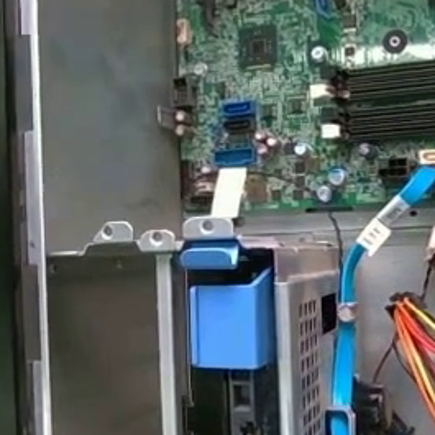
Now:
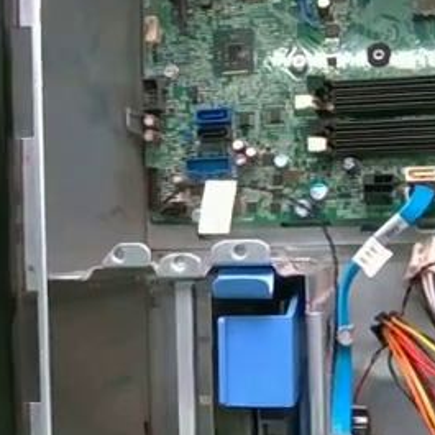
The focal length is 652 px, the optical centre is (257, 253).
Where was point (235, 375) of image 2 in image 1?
[205, 339]
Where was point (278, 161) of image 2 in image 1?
[297, 149]
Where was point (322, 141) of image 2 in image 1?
[336, 128]
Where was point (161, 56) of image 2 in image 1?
[192, 56]
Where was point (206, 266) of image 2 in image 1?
[179, 241]
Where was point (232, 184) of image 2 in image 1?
[243, 171]
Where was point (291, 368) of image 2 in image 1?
[255, 333]
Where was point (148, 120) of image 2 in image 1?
[179, 116]
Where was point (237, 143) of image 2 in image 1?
[259, 134]
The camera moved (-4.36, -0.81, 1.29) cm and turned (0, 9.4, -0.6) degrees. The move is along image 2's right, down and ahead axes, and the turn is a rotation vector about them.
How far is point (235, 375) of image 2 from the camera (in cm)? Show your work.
Same point in image 1: (205, 339)
Lens distortion: small
Corrected for the turn = (205, 339) rotated by (0, -9.4, 0.6) degrees = (94, 340)
Shift in x = 94 − 235 = -141 px
Pixels from centre = 94 − 257 = -163 px
Depth = (focal length × move right − pixels from centre × move ahead) ÷ shift = (652 × (-4.36) − (-163) × 1.29) ÷ (-141) = (-2842.72 − (-210.27)) ÷ (-141) = -2632.45 ÷ (-141) = 18.7 cm
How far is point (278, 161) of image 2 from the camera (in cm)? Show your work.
Same point in image 1: (297, 149)
Lens distortion: small
Corrected for the turn = (297, 149) rotated by (0, -9.4, 0.6) degrees = (191, 149)
Shift in x = 191 − 278 = -87 px
Pixels from centre = 191 − 257 = -66 px
Depth = (focal length × move right − pixels from centre × move ahead) ÷ shift = (652 × (-4.36) − (-66) × 1.29) ÷ (-87) = (-2842.72 − (-85.14)) ÷ (-87) = -2757.58 ÷ (-87) = 31.7 cm
